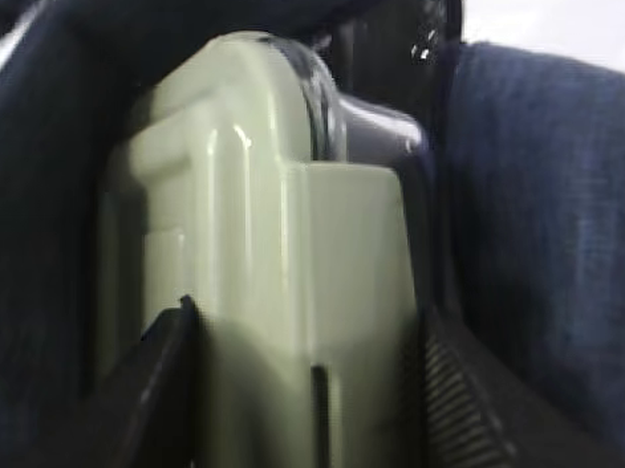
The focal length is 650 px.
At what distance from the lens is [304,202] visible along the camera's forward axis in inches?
3.76

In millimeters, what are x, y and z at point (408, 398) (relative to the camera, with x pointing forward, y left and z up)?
(106, -15, -26)

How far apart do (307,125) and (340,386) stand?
0.132ft

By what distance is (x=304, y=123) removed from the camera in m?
0.102

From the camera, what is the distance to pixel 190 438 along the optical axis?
0.105 m

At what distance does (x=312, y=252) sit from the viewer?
3.73 inches

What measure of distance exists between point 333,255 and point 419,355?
1.01 inches

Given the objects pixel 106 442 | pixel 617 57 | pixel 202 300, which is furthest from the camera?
pixel 617 57

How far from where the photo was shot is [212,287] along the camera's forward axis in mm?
104

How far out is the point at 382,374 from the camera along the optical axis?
0.100 metres

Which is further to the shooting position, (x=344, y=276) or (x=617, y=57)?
(x=617, y=57)

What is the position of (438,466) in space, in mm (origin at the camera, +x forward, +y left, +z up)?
(101, -19, -35)

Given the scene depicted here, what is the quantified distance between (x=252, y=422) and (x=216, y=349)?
0.013m

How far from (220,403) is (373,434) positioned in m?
0.024

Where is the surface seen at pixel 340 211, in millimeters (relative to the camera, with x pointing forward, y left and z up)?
(98, -4, 3)

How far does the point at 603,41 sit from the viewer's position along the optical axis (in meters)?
0.367

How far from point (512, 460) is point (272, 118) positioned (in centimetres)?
5.8

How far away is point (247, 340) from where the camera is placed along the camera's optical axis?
0.098m

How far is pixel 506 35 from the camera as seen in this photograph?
0.395 metres

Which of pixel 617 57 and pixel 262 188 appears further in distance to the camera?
pixel 617 57

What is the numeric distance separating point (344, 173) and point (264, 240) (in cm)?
1.6

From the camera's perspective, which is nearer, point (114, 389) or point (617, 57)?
point (114, 389)

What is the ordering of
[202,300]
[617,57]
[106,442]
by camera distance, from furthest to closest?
[617,57] → [202,300] → [106,442]
